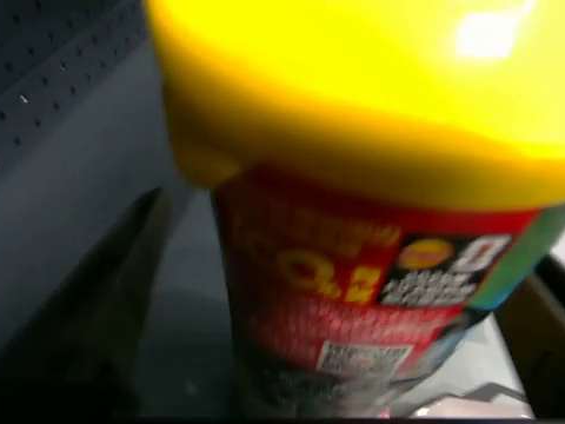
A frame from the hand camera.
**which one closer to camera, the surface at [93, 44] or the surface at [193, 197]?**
the surface at [193, 197]

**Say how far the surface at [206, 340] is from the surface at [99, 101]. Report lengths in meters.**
about 0.265 metres

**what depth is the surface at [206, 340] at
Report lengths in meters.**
about 0.217 metres

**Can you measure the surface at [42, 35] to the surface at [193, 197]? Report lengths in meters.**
about 0.175 metres

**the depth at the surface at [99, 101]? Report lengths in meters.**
about 0.365 metres

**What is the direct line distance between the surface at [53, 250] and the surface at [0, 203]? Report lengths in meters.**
about 0.067 metres

